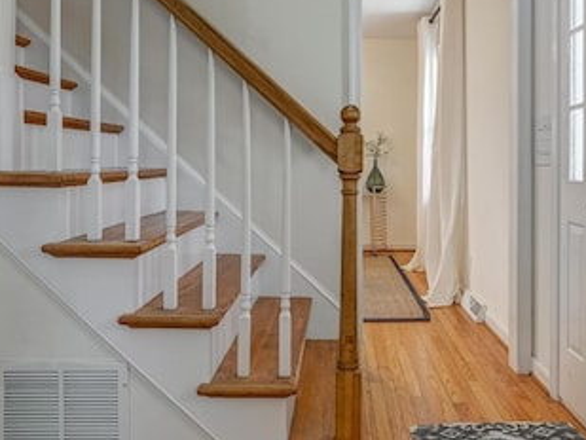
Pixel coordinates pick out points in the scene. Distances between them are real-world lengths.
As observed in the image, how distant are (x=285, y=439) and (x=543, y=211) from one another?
1.64 metres

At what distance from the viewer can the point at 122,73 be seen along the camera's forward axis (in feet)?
9.56

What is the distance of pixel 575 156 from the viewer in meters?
2.46

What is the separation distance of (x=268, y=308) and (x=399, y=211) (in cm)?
479

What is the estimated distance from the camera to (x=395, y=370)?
122 inches

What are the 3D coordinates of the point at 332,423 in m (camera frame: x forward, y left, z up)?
(2.06, -0.13, -0.66)

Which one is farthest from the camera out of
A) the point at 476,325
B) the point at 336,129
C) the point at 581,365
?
the point at 476,325

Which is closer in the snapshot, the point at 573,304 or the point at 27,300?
the point at 27,300

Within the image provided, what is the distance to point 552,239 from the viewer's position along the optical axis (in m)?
2.68

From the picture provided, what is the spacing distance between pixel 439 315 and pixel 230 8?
2.53 metres

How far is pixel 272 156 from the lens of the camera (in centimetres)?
291

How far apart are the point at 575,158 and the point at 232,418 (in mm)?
1686

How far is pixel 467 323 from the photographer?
403 cm

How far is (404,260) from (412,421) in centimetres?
423

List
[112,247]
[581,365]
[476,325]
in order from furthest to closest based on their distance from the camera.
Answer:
[476,325]
[581,365]
[112,247]

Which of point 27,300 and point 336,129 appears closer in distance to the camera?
point 27,300

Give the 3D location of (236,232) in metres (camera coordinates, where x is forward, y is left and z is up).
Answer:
(2.91, 0.26, -0.05)

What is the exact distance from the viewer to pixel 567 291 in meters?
2.55

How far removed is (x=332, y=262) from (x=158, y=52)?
1302 mm

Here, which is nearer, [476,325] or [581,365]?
[581,365]

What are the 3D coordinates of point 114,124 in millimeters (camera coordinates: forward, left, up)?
(2821, 811, 442)

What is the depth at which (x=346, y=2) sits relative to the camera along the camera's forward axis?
9.31 ft

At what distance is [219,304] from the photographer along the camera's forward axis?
1998mm
